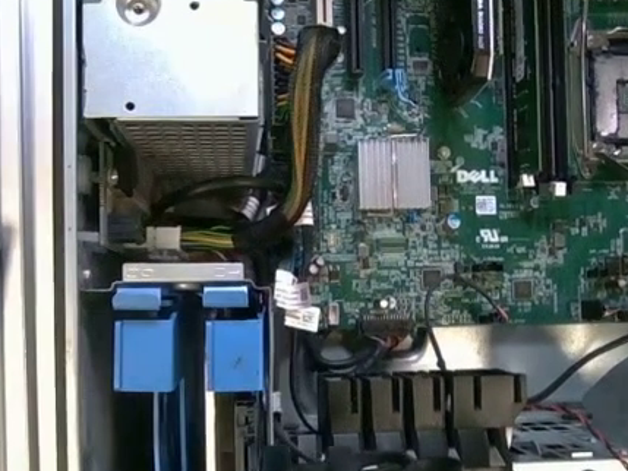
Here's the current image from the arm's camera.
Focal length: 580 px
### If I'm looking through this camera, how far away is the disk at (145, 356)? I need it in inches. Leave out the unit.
8.0

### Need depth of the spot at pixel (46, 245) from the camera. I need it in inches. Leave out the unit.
14.1

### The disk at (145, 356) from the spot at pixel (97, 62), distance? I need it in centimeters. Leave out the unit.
10.7

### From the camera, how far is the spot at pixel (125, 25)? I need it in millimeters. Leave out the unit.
207

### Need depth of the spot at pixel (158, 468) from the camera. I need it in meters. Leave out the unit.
0.224

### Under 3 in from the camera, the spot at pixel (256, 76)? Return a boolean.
false

